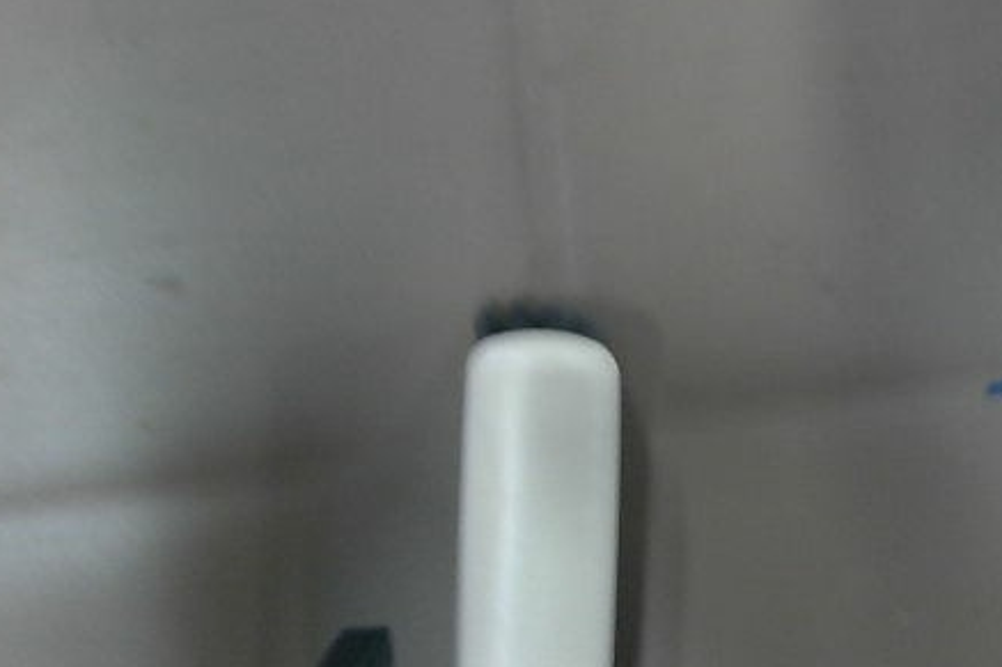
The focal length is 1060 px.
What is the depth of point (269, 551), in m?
0.31
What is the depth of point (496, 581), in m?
0.27
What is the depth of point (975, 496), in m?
0.34
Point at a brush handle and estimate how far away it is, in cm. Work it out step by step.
Position in the image: (537, 480)
Edges: (458, 570), (612, 575)
Apparent size = √((612 - 458)² + (575 - 570)²) = 154 px
True size ≈ 3.9 cm
Distance from the camera = focal length × true size / apparent size = 1060 × 3.9 / 154 = 26.8 cm
